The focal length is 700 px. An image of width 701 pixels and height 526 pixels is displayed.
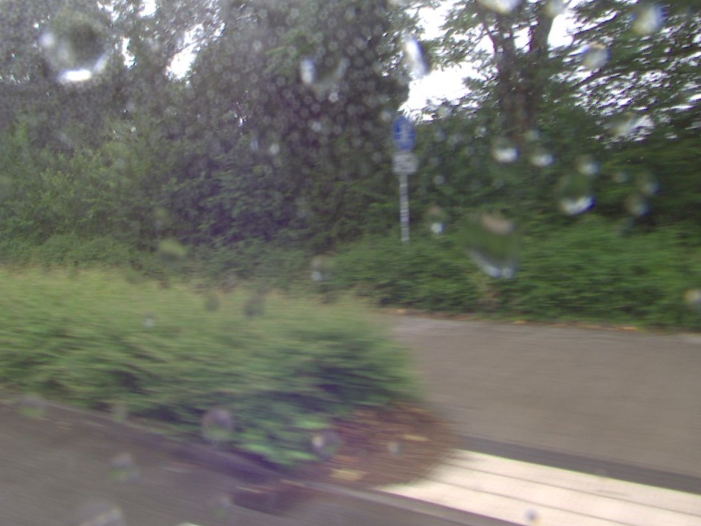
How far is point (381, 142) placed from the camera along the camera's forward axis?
1366 centimetres

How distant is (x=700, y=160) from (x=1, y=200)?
15979 mm

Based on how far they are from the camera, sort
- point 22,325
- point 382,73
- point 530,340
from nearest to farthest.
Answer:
1. point 22,325
2. point 530,340
3. point 382,73

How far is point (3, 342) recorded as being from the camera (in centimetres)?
607

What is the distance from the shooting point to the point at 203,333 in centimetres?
539

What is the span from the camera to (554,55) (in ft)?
42.8

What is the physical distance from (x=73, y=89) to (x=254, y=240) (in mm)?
18532

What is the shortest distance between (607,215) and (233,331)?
7968 mm

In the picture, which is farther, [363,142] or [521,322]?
[363,142]

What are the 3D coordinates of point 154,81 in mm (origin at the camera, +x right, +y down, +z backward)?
(-4113, -3682, -14165)

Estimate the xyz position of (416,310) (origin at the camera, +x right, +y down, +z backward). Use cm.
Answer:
(98, 68, -1116)

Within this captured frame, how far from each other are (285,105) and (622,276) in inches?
352

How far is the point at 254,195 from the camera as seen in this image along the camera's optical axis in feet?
46.4

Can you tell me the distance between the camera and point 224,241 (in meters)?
15.5

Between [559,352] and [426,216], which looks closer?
[559,352]

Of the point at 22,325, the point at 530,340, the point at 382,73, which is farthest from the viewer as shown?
the point at 382,73

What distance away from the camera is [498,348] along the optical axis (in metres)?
8.40

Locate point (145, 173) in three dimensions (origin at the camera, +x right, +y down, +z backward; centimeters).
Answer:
(-433, -183, -1435)

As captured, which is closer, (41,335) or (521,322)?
(41,335)

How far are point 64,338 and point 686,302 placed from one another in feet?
24.1

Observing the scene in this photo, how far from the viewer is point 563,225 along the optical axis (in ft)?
38.2

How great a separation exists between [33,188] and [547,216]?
42.5ft

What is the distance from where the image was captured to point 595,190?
447 inches
